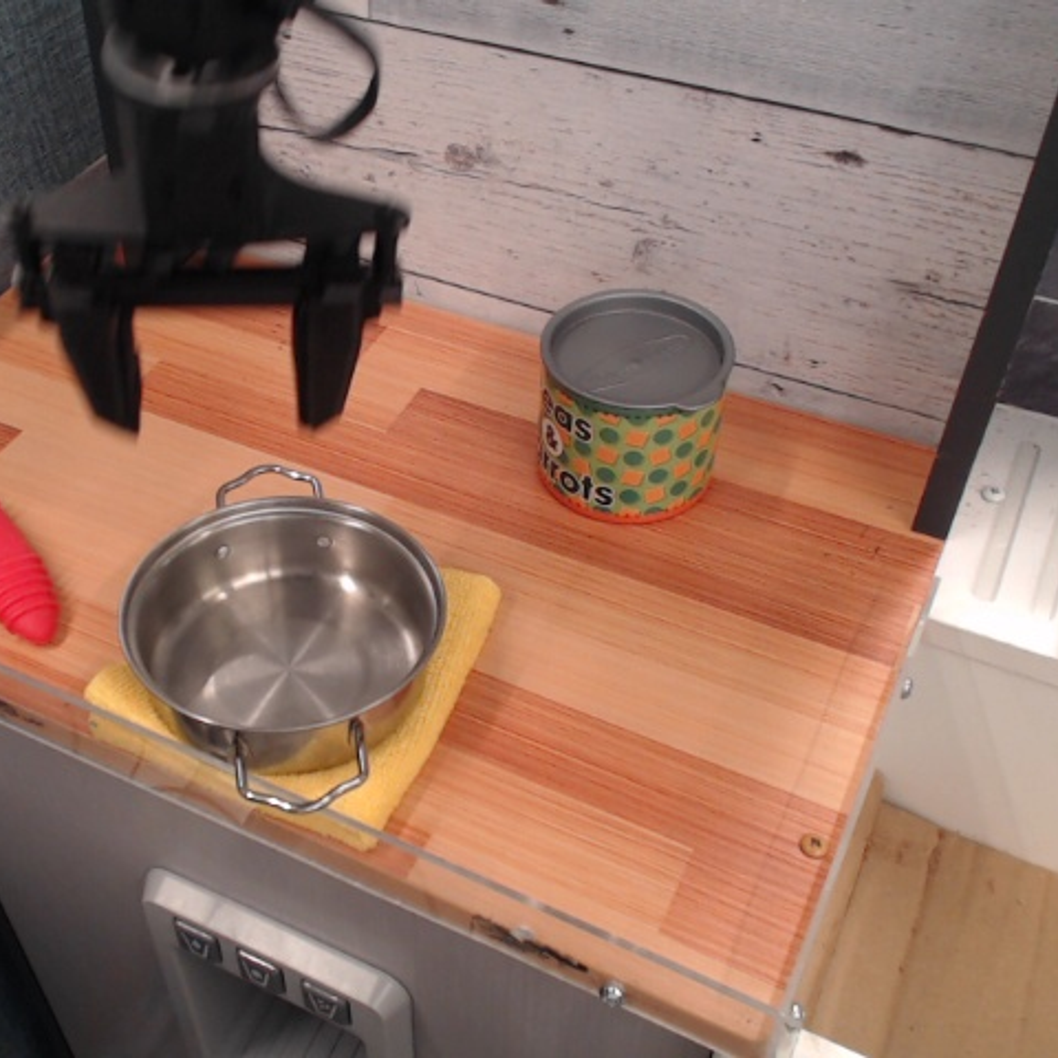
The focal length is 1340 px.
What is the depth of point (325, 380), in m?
0.367
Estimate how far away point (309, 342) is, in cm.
35.6
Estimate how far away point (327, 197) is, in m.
0.347
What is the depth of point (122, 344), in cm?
36.1
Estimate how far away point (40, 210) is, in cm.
33.8
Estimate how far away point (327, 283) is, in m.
0.347
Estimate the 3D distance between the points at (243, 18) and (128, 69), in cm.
2.8
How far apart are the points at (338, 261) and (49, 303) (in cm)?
7.6
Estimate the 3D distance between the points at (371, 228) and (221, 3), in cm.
7.3
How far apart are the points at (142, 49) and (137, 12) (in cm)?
0.9
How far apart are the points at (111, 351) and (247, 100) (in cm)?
8.2
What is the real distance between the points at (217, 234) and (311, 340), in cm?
4.0
